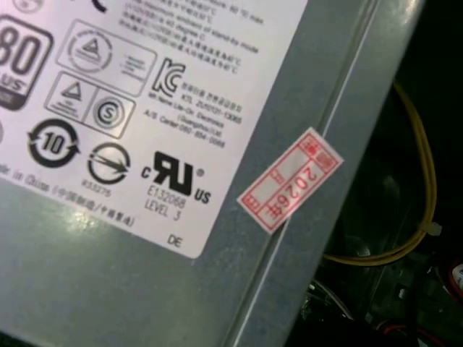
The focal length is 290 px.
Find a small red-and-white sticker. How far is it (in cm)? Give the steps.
Pixel: (289, 178)
Opposite edges: (253, 217), (327, 143)
Span in pixels = √((327 - 253)² + (217 - 143)²) = 105 px
Physical span ≈ 1.5 cm
Depth = focal length · physical span / span in pixels = 290 · 1.5 / 105 = 4.1 cm
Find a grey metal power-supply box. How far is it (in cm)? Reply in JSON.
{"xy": [109, 290], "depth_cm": 3.9}
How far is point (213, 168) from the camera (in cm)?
4.1
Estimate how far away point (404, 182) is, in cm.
19.9
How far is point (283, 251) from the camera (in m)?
0.041
